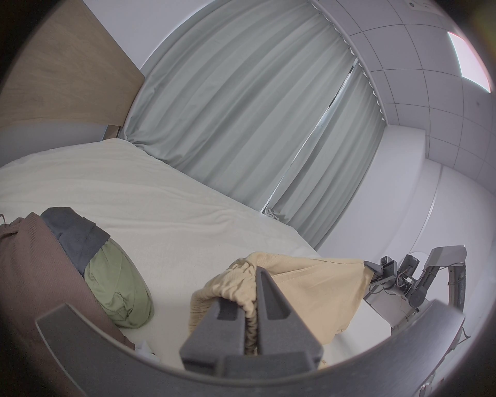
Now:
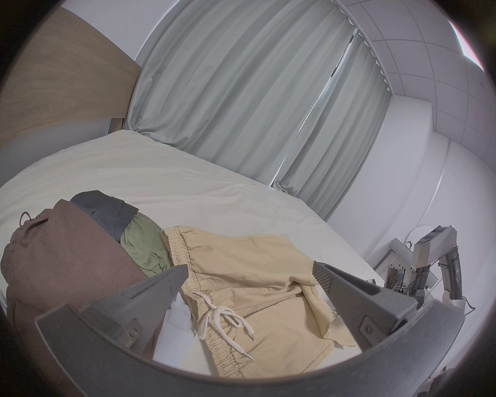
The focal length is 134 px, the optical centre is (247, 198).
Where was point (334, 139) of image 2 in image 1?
[328, 168]
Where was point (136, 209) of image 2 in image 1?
[108, 235]
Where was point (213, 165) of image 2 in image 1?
[204, 186]
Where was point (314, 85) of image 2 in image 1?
[312, 113]
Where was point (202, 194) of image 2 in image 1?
[187, 220]
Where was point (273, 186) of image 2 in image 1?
[264, 212]
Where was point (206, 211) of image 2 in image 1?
[188, 241]
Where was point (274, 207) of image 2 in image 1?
[264, 237]
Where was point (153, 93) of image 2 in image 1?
[153, 106]
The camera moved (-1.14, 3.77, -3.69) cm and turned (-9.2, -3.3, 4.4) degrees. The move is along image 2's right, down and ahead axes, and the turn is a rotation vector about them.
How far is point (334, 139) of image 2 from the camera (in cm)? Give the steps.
In image 1: (328, 168)
Lens distortion: too large to triangulate
Depth ≈ 134.5 cm
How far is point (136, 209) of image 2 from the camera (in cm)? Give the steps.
In image 1: (108, 235)
Lens distortion: too large to triangulate
Depth ≈ 24.3 cm
